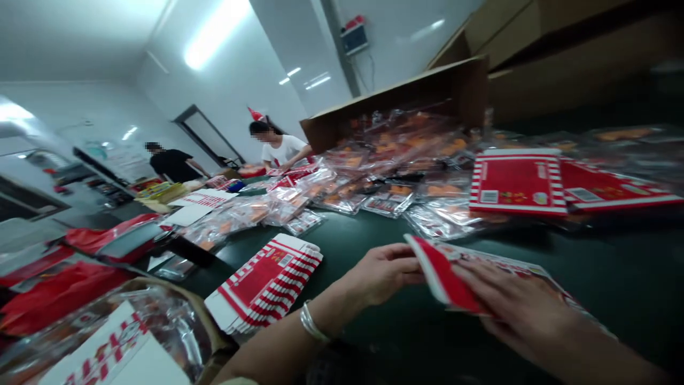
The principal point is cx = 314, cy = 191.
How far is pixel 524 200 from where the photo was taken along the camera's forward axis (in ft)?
1.148

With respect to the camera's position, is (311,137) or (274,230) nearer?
(274,230)

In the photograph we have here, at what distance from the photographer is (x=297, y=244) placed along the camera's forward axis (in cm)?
48.4

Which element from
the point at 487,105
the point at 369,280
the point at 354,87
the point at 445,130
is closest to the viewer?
the point at 369,280

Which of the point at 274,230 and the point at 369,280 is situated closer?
the point at 369,280

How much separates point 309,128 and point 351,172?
0.349m

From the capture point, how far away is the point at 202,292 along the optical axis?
0.622 metres

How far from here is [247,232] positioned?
78.3 centimetres

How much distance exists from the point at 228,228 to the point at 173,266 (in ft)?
0.886

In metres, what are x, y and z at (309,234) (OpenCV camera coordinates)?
(-0.016, 0.201, 0.596)

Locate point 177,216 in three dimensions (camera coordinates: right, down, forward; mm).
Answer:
(-999, 245, 1239)

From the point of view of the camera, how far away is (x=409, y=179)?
0.738m

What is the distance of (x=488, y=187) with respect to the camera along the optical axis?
15.63 inches

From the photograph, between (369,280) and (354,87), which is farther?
(354,87)

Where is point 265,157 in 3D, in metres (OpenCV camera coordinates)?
(-0.528, -0.493, 1.833)

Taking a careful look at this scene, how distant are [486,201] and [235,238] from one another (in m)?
0.910

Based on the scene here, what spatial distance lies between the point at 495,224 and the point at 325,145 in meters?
0.769

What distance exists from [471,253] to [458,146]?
1.744 feet

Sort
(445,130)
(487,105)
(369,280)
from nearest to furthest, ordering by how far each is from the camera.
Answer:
(369,280)
(487,105)
(445,130)

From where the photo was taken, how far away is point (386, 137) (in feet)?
2.600

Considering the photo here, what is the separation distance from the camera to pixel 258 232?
0.766 metres

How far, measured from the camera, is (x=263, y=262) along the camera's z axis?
46.2 cm

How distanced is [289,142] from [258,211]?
1083 mm
